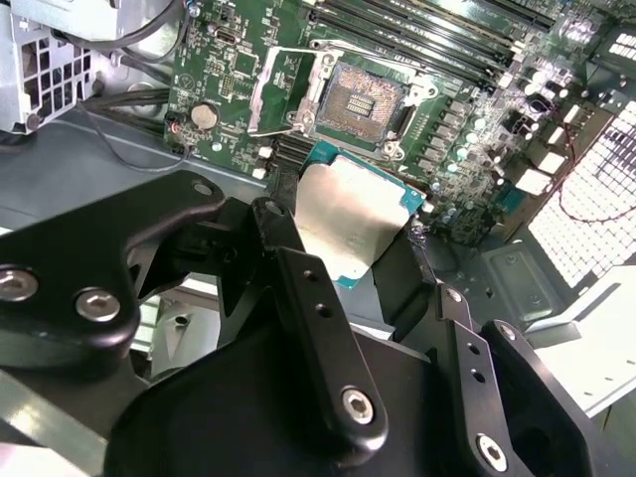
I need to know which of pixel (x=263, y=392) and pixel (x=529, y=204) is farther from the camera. pixel (x=529, y=204)
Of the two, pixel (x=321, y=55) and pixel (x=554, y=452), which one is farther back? pixel (x=321, y=55)
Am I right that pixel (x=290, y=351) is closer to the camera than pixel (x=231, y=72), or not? yes
